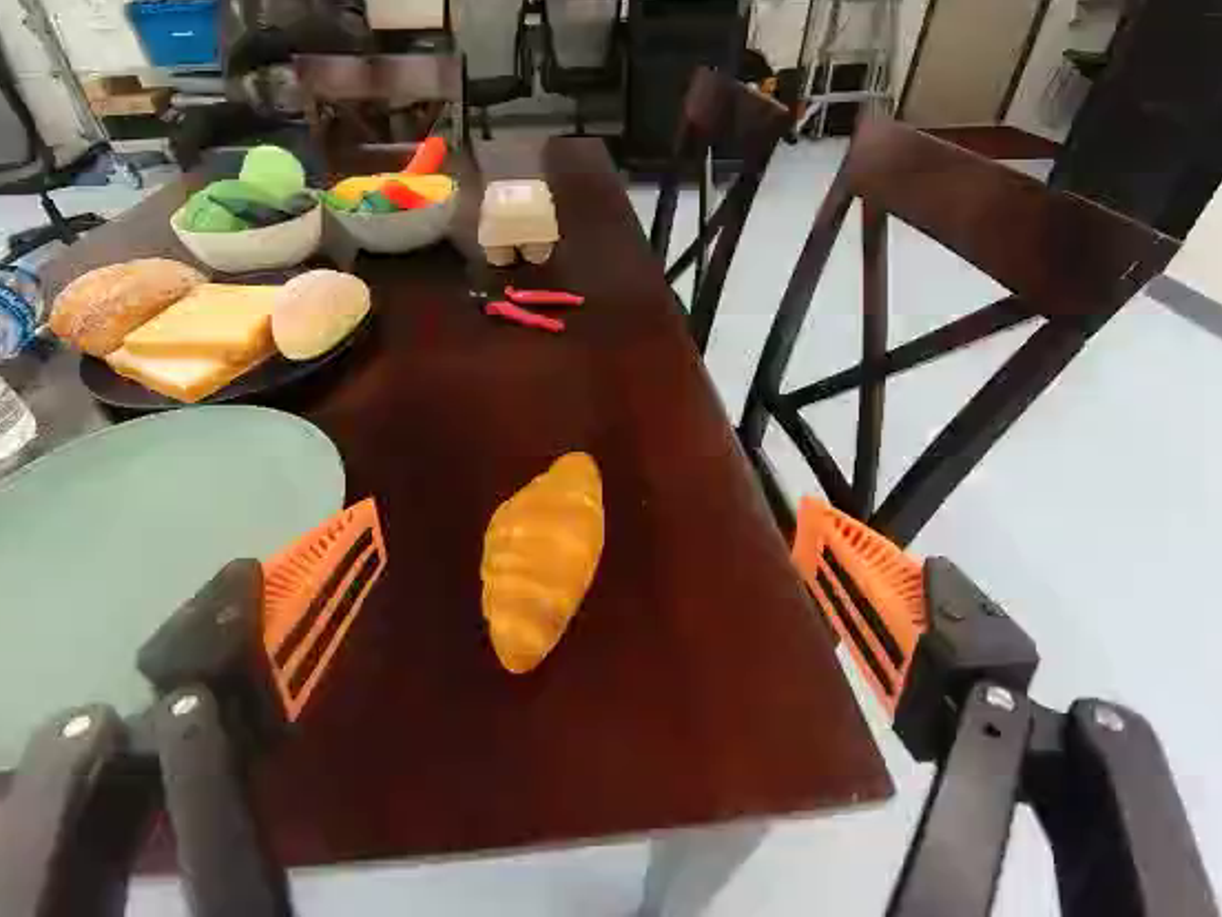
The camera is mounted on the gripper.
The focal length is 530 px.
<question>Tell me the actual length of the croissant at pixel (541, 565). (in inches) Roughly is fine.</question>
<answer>~4 inches</answer>
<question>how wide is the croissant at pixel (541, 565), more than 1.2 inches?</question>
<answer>Yep</answer>
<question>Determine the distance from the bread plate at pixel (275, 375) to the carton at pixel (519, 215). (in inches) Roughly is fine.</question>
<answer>~12 inches</answer>
